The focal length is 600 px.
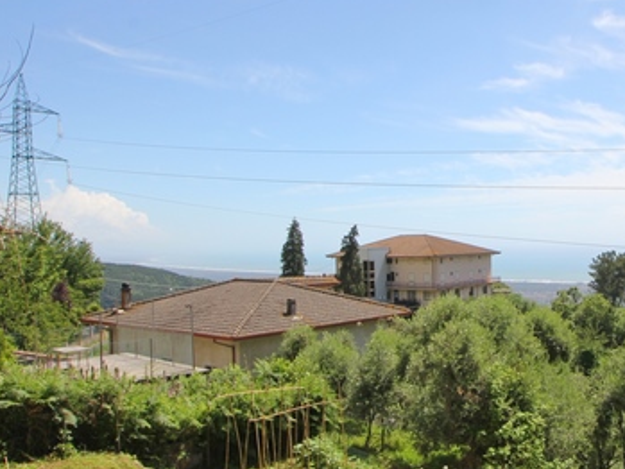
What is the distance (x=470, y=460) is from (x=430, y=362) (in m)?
2.31

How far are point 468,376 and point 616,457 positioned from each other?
10.8 meters

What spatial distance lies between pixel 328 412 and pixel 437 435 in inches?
126

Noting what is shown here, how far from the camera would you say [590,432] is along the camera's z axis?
56.4 feet

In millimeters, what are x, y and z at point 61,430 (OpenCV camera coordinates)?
(-3986, 3346, 11292)

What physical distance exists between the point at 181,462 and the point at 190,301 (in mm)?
15866

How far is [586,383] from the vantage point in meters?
19.1

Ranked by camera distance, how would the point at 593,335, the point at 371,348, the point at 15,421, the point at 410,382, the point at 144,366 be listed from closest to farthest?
1. the point at 15,421
2. the point at 410,382
3. the point at 371,348
4. the point at 144,366
5. the point at 593,335

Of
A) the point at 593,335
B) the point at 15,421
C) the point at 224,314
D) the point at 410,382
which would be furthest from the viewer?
the point at 593,335

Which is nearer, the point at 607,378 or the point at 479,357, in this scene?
the point at 479,357

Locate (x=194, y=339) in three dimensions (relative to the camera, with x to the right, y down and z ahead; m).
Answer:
(-3.84, 3.81, 22.89)

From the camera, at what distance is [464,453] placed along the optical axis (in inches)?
425

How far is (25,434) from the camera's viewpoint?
446 inches

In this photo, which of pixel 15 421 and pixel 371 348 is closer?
pixel 15 421

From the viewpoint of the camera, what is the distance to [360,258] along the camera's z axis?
54562mm

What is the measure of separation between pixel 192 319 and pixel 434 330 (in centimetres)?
985

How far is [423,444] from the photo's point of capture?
1218 centimetres

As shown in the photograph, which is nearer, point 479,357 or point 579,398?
point 479,357

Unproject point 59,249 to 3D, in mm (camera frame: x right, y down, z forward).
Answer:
(-15065, 1140, 42862)

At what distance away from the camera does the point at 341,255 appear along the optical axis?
51728mm

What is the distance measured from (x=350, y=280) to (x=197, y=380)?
35.0 meters

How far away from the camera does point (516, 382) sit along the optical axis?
1072 cm

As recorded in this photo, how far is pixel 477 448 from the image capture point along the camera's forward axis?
1061 centimetres
